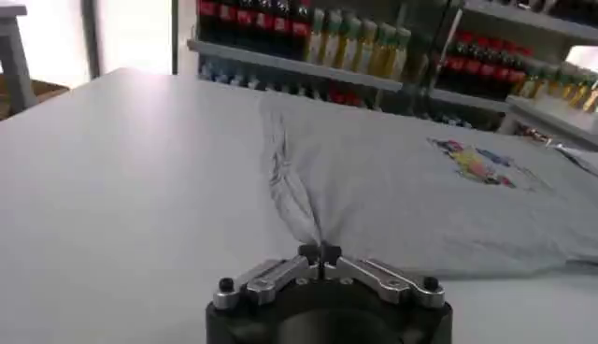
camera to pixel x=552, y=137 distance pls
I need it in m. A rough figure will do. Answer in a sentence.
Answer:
The depth of pixel x=552, y=137 is 1.03 m.
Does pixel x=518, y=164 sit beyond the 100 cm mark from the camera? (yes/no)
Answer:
no
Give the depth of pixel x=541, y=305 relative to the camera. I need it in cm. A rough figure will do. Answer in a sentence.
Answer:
Relative to the camera, pixel x=541, y=305 sits at a depth of 23 cm.
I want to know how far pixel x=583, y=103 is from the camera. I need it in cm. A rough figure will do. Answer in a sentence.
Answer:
Measured from the camera, pixel x=583, y=103 is 140 cm away.
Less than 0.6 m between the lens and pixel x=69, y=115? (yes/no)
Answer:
yes
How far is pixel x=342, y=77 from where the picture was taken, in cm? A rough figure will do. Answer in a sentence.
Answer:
Pixel x=342, y=77 lies at roughly 126 cm from the camera.
